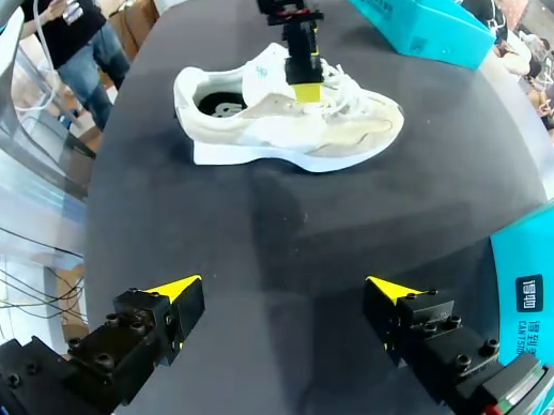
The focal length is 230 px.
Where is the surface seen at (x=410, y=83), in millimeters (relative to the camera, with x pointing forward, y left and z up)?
(327, -254, 235)

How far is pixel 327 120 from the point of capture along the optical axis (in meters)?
0.22

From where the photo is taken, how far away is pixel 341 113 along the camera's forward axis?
22.3cm

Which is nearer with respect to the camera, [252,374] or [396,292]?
[396,292]

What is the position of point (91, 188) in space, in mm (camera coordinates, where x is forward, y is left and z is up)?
(299, 331, 29)

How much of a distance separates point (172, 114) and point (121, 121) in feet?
0.43

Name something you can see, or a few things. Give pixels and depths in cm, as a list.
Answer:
- tabletop (195, 225): 26.8 cm

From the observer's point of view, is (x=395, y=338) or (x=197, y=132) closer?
(x=395, y=338)

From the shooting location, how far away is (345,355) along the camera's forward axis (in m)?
0.21

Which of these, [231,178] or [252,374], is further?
[231,178]

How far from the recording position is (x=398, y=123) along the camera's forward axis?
0.780 feet

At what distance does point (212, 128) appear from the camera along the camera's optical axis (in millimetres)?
221

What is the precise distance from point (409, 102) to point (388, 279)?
0.30 m

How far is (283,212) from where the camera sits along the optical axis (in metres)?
0.27

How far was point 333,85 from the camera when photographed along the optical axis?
21.2 centimetres

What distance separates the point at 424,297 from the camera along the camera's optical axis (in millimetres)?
69

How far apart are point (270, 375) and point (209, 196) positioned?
23.5cm

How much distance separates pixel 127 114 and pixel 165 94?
8.8 cm
